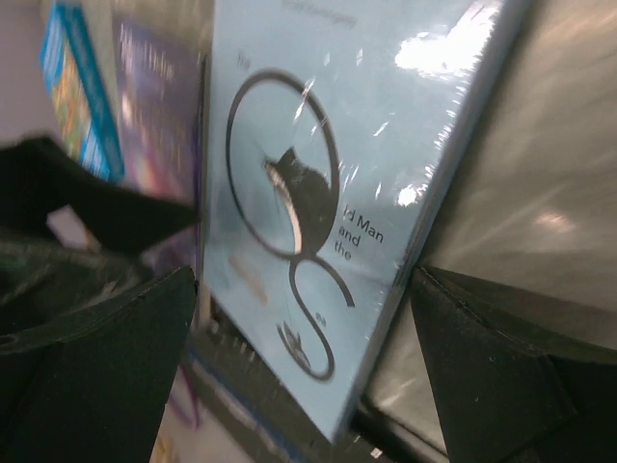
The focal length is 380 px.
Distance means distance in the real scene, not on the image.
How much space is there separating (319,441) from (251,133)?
190 mm

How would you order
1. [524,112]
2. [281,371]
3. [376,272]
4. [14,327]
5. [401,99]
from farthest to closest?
[281,371]
[14,327]
[376,272]
[401,99]
[524,112]

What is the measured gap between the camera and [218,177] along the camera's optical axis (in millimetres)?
243

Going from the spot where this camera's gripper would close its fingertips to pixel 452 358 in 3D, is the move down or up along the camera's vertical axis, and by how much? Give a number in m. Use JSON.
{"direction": "down", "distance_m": 0.018}

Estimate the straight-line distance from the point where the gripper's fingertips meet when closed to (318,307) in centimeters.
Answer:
4.9

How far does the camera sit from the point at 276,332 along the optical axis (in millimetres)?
235

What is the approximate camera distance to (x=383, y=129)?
5.37 inches

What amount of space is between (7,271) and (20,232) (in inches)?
2.55

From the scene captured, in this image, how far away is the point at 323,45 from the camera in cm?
14.8

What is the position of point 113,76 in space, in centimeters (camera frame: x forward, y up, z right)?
(34.9, 14.2, -18.9)

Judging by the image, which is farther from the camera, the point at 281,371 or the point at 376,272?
the point at 281,371

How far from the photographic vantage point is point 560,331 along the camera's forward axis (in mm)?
114

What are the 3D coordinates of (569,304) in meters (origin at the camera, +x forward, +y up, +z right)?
(0.110, -0.022, 0.074)

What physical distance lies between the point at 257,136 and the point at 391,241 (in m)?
0.10

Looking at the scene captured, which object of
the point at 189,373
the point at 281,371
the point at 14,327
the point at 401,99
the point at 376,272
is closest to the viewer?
the point at 401,99

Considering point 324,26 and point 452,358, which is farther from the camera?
point 324,26

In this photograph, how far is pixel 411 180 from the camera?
13.2cm

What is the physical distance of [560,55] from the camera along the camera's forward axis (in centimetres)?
9.7

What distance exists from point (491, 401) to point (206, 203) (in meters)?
0.22

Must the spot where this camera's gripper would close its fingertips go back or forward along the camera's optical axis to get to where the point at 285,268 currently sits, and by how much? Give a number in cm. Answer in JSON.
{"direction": "forward", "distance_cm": 6.0}

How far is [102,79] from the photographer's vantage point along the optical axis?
1.243 ft

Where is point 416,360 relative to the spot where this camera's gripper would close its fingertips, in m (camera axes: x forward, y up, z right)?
(0.011, -0.037, 0.048)

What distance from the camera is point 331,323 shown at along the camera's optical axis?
18.8 centimetres

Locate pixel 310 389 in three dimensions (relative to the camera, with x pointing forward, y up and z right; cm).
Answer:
(21.9, -9.3, -0.3)

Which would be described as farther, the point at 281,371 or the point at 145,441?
the point at 281,371

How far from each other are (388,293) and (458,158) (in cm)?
6.1
